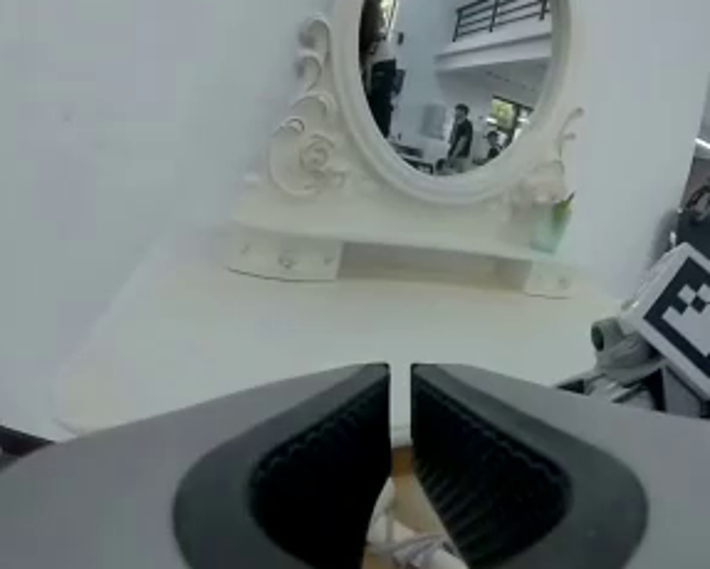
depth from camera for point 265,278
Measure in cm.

56.7 centimetres or so.

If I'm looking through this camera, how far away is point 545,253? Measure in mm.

It's about 670 millimetres away.

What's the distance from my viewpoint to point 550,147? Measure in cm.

I'd say 67.4 centimetres.

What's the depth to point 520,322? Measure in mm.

Around 585 millimetres.

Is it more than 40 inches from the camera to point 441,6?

Nope.

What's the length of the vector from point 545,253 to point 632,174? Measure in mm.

I'd say 417 millimetres.

